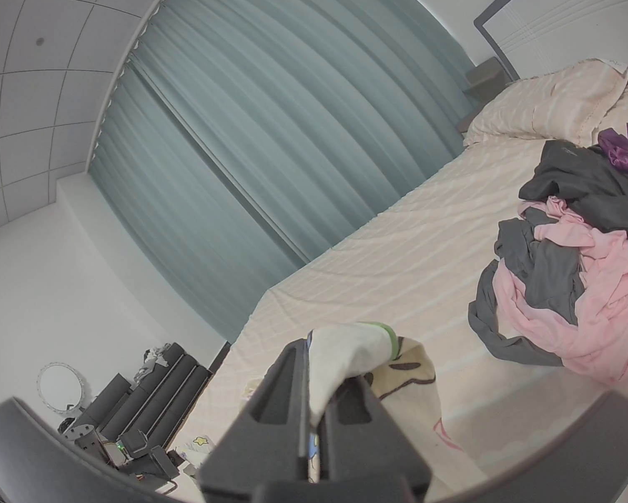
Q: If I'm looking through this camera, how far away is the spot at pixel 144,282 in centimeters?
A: 199.6
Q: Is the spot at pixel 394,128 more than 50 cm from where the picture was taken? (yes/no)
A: Yes
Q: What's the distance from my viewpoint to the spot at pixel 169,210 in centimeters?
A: 171.7
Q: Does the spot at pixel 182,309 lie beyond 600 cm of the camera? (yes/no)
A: No
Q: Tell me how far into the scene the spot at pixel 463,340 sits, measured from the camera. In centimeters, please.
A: 30.4
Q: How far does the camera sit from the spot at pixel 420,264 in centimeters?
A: 54.4
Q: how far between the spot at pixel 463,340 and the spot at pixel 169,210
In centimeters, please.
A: 217.2
